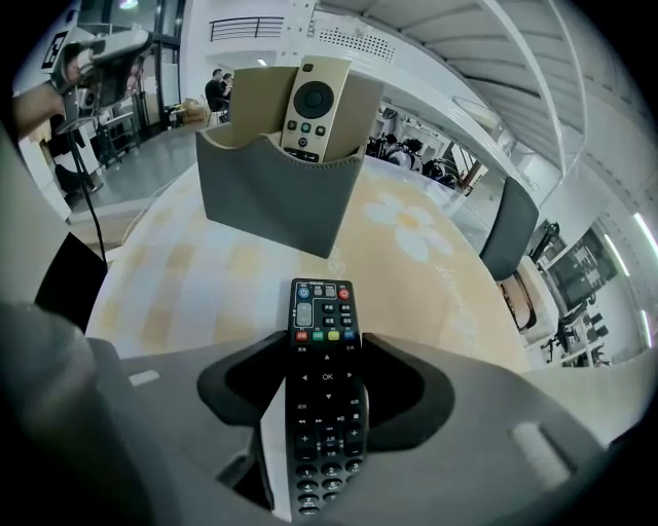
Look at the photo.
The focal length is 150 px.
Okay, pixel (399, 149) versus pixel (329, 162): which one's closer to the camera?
Pixel (329, 162)
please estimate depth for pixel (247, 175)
12.2 centimeters
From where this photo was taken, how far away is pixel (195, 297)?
11.2 centimeters
